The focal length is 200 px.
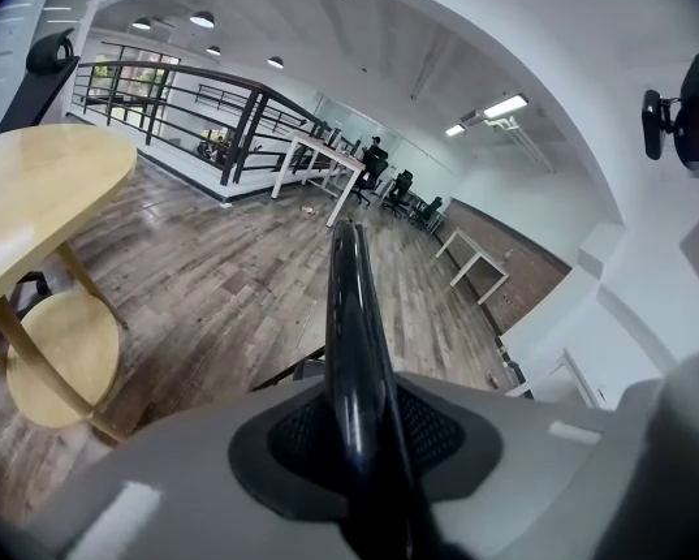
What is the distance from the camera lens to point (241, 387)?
65.5cm

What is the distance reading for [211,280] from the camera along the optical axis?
36.34 inches

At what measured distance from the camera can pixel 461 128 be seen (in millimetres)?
3608

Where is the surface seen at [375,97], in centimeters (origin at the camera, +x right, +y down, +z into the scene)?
(73.5, -569.2, 474.3)

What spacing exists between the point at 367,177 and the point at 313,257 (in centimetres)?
286.3

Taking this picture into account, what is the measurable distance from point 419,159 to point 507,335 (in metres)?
5.691

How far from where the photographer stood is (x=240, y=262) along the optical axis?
1.121 m

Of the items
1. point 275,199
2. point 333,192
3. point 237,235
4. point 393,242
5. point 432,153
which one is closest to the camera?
point 237,235

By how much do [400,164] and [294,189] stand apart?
180.49 inches

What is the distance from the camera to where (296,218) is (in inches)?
76.49

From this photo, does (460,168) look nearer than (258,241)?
No

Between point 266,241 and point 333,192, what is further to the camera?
point 333,192

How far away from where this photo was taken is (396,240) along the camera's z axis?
3237 millimetres

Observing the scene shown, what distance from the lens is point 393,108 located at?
15.883ft

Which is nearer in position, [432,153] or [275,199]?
[275,199]

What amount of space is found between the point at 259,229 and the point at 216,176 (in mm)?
771

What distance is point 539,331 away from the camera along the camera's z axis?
5.681 ft

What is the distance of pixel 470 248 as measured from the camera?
13.273 ft

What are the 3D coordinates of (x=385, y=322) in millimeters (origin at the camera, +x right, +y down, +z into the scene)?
(267, 314, 1416)

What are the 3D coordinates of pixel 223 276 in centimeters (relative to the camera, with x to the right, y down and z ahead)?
(-69.0, -1.7, 98.1)

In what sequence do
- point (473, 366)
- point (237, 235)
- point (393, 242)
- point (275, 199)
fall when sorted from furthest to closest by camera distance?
1. point (393, 242)
2. point (275, 199)
3. point (473, 366)
4. point (237, 235)

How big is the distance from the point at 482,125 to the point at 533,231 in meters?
3.134

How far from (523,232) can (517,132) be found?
174.1cm
